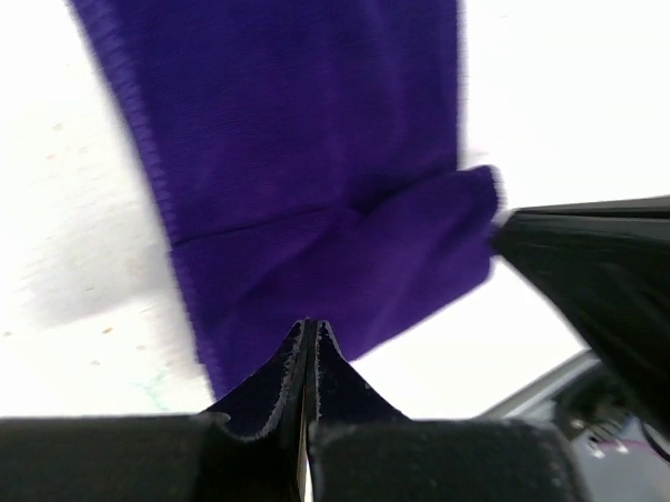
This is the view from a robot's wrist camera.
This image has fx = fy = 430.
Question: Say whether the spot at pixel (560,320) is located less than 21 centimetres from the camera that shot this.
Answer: No.

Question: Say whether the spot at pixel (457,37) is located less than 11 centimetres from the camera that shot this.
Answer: No.

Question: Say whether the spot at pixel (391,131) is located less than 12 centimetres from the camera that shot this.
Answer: No.

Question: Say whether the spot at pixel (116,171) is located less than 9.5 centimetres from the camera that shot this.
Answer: No.

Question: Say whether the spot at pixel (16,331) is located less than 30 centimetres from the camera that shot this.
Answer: Yes.

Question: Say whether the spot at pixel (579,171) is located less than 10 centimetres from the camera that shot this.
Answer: No.

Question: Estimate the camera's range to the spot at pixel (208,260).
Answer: 17.1 centimetres.

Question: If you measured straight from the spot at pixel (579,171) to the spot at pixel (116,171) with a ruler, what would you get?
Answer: 26.8 centimetres.

